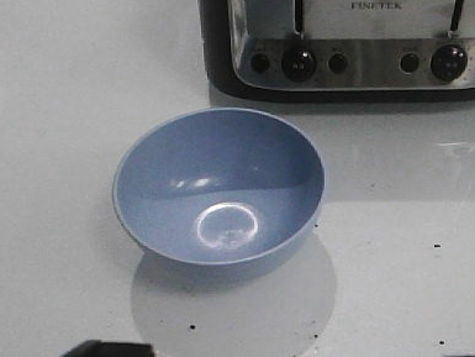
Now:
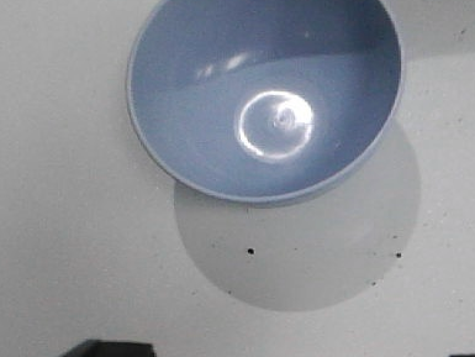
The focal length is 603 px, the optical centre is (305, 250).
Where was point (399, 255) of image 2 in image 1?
[316, 336]
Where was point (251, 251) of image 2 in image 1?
[192, 327]
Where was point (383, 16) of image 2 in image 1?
[313, 156]
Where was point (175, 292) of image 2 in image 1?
out of view
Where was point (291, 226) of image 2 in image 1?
[229, 309]
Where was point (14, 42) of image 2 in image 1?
[16, 159]
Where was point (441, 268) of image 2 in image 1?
[349, 348]
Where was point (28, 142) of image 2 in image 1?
[12, 231]
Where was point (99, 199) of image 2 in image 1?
[65, 278]
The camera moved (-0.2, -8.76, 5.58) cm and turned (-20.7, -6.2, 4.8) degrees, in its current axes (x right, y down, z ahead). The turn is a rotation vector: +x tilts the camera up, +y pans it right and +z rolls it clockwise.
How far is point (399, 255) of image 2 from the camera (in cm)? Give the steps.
Same point in image 1: (316, 336)
Lens distortion: small
With the camera's turn undone = (316, 336) rotated by (20.7, 6.2, -4.8) degrees = (381, 111)
Shift in y = 111 - 255 = -144 px
Pixels from centre = 111 - 250 = -139 px
Depth = (focal length · move down - pixels from centre · move ahead) / shift = (603 · (-8.76) - (-139) · 5.58) / (-144) = (-5282.28 - (-775.62)) / (-144) = -4506.66 / (-144) = 31.3 cm
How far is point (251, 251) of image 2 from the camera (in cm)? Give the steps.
Same point in image 1: (192, 327)
Lens distortion: small
With the camera's turn undone = (192, 327) rotated by (20.7, 6.2, -4.8) degrees = (255, 113)
Shift in y = 113 - 251 = -138 px
Pixels from centre = 113 - 250 = -137 px
Depth = (focal length · move down - pixels from centre · move ahead) / shift = (603 · (-8.76) - (-137) · 5.58) / (-138) = (-5282.28 - (-764.46)) / (-138) = -4517.82 / (-138) = 32.7 cm
